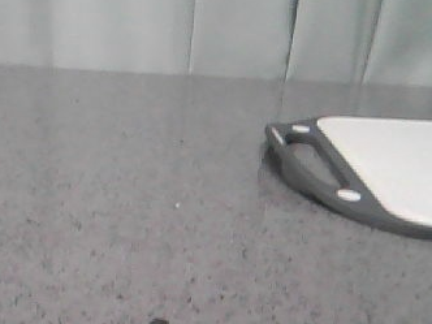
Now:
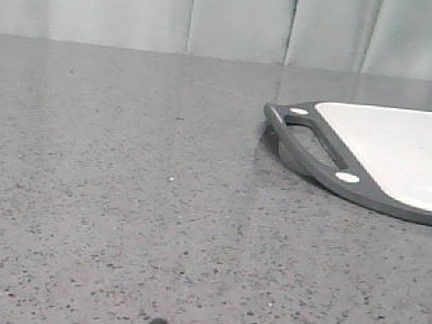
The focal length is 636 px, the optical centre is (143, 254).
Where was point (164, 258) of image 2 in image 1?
[172, 286]
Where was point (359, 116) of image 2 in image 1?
[361, 130]
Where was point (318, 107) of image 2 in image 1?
[319, 123]
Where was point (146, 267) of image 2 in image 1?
[154, 296]
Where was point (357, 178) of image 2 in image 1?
[358, 196]
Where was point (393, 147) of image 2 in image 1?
[394, 161]
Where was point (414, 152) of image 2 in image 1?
[415, 165]
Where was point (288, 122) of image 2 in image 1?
[289, 141]
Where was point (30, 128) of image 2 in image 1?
[39, 160]
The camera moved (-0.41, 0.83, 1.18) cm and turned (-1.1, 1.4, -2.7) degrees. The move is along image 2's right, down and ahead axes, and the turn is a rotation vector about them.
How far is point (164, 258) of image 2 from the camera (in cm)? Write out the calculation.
Same point in image 1: (172, 286)
Lens distortion: small
Without the rotation = (172, 286) rotated by (1.1, -1.4, 2.7) degrees = (155, 275)
Shift in y = 275 − 258 = 17 px
Pixels from centre = 275 − 254 = 21 px
Depth = (focal length × move down − pixels from centre × move ahead) ÷ shift = (636 × 0.83 − 21 × 1.18) ÷ 17 = (527.88 − 24.78) ÷ 17 = 503.1 ÷ 17 = 29.6 cm
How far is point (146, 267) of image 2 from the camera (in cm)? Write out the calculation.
Same point in image 1: (154, 296)
Lens distortion: small
Without the rotation = (154, 296) rotated by (1.1, -1.4, 2.7) degrees = (137, 284)
Shift in y = 284 − 267 = 17 px
Pixels from centre = 284 − 254 = 30 px
Depth = (focal length × move down − pixels from centre × move ahead) ÷ shift = (636 × 0.83 − 30 × 1.18) ÷ 17 = (527.88 − 35.4) ÷ 17 = 492.48 ÷ 17 = 29.0 cm
